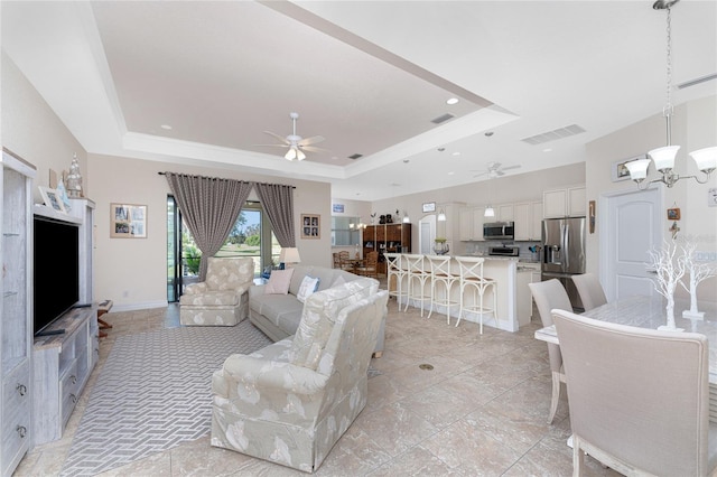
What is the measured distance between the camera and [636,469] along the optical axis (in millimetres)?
1234

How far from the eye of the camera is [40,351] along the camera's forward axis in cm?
193

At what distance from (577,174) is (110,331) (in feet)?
27.2

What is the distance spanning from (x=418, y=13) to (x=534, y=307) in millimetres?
5538

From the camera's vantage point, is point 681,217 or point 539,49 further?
point 681,217

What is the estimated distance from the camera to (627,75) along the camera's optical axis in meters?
2.78

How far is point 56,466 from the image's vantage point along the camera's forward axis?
174 cm

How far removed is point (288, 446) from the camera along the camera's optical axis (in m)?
1.69

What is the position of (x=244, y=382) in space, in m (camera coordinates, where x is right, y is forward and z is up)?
(-0.67, 1.76, -0.84)

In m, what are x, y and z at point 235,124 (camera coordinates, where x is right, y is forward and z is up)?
(-1.87, 4.58, 1.74)

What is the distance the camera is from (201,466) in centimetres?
173

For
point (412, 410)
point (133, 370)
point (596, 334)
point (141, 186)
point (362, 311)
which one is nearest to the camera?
point (596, 334)

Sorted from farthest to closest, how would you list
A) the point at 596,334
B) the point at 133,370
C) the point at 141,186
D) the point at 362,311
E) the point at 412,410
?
1. the point at 141,186
2. the point at 133,370
3. the point at 412,410
4. the point at 362,311
5. the point at 596,334

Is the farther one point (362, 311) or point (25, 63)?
point (25, 63)

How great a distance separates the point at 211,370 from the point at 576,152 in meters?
6.30

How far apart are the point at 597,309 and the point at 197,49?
162 inches

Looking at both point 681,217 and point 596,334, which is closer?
point 596,334

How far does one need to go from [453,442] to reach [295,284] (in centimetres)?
307

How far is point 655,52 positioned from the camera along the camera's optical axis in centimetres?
243

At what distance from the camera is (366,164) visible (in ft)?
21.4

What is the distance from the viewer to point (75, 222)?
9.40 ft

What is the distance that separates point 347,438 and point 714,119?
4675 mm

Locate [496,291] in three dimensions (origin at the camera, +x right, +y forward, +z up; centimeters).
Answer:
(205, 445, -79)
